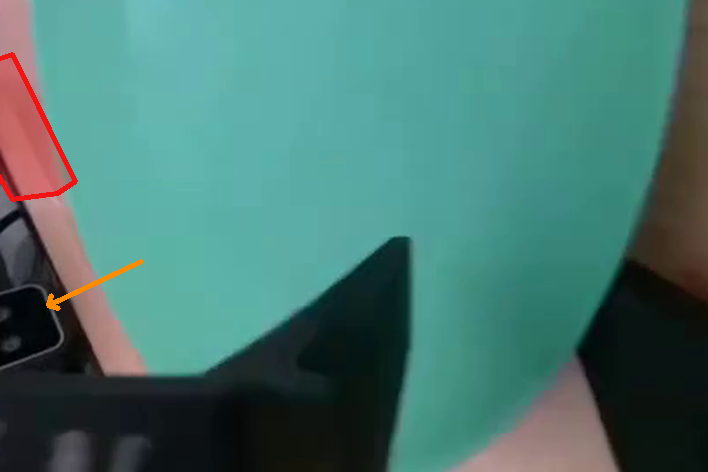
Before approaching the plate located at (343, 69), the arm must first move 30 millimetres to the left and 31 millimetres up.
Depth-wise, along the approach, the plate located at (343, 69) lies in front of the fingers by 26 millimetres.
